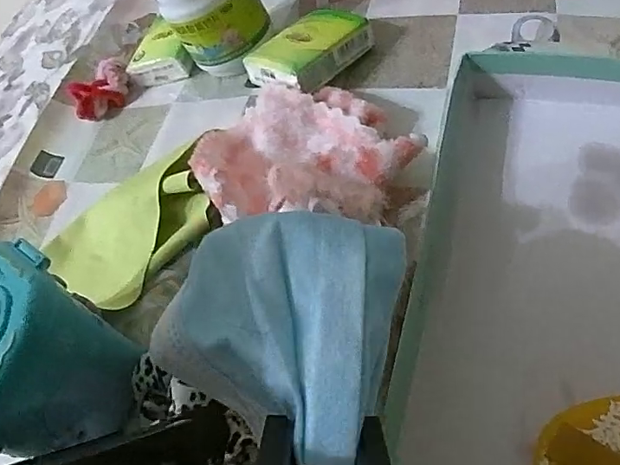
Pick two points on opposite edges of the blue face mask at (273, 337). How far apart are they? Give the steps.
Physical size ≈ 5.3 cm
Edges: (249, 422), (309, 212)
Size in pixels = sqrt((309 - 249)^2 + (422 - 212)^2) = 218 px
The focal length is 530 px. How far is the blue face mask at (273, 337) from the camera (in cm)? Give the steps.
Depth = focal length * physical size / size in pixels = 530 * 5.3 / 218 = 12.9 cm
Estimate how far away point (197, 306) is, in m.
0.129
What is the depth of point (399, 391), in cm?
18.9
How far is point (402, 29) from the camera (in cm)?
30.0
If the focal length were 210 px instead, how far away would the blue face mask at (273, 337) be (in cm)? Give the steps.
Depth = focal length * physical size / size in pixels = 210 * 5.3 / 218 = 5.1 cm
